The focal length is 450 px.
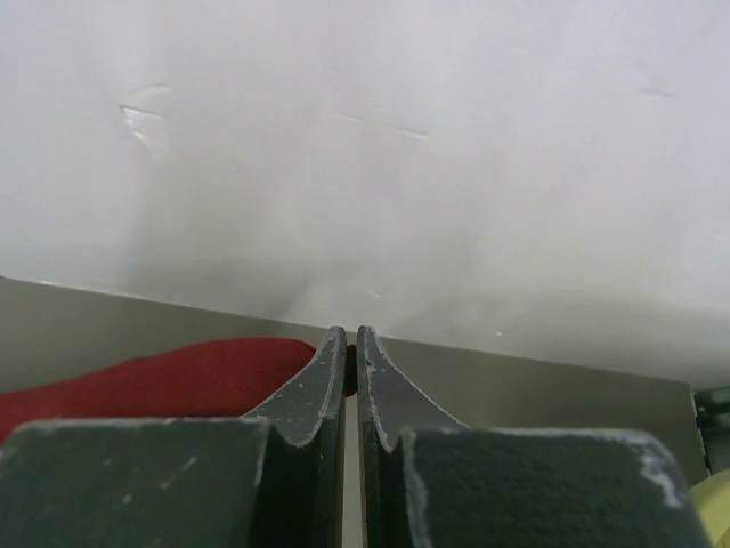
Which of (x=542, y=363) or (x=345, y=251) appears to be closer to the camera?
(x=345, y=251)

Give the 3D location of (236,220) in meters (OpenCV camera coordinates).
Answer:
(-0.055, -0.024, 0.191)

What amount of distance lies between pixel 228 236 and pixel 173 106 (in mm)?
77

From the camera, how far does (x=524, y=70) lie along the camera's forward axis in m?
0.113

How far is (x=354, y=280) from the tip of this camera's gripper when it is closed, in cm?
8.8

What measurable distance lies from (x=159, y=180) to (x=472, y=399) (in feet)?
0.781

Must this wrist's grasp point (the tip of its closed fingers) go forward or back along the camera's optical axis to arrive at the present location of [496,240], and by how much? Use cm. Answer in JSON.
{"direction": "forward", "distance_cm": 3.9}

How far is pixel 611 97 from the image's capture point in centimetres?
11.8

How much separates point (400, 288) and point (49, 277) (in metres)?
0.211

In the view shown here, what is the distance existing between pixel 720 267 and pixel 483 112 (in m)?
0.144

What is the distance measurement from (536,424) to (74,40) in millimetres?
322

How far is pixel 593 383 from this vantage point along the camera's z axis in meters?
0.334

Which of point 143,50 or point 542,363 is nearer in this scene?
point 143,50

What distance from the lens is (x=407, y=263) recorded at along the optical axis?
0.697 ft

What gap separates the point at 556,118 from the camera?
0.414 ft

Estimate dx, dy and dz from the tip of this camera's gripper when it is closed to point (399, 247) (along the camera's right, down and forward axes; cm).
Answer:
(1.9, -3.4, 5.1)

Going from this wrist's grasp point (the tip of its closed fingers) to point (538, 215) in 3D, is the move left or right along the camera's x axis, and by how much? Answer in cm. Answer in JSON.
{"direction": "right", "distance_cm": 7.0}

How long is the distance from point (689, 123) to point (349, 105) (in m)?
0.096

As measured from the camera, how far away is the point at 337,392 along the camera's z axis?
9.2 cm

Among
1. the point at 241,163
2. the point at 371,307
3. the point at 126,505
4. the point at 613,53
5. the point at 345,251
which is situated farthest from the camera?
the point at 371,307

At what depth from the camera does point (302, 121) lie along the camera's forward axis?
13.6cm

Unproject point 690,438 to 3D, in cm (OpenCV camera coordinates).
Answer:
(24.9, 12.3, 33.7)

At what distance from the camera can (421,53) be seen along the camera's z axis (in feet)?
0.365

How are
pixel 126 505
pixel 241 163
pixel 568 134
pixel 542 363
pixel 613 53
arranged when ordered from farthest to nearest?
1. pixel 542 363
2. pixel 241 163
3. pixel 568 134
4. pixel 613 53
5. pixel 126 505

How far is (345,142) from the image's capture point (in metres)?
0.143

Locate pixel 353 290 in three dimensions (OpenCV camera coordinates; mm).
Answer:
(-7, 7, 247)
